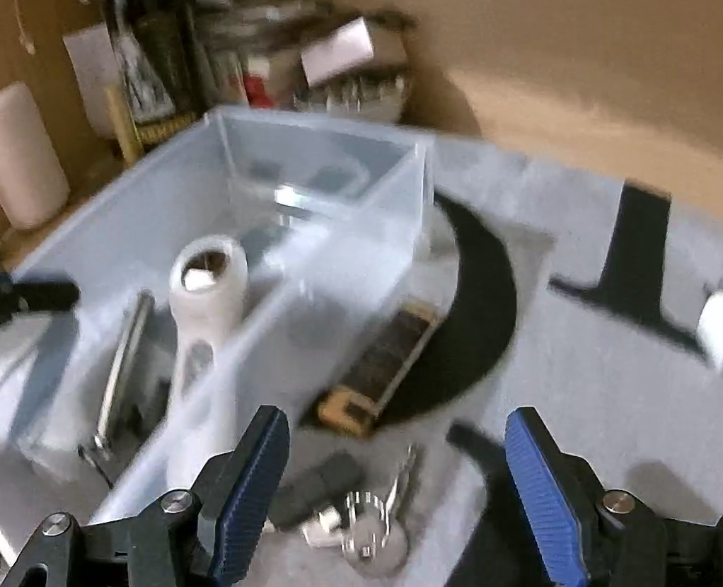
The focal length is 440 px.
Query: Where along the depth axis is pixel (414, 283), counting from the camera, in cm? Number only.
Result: 25.1
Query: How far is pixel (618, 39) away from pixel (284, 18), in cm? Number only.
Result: 28.2
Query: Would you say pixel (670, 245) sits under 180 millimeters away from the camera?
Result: nope
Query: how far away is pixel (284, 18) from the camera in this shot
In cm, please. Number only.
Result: 32.2
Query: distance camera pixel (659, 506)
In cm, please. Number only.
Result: 14.2
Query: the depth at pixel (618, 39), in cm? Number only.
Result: 26.8
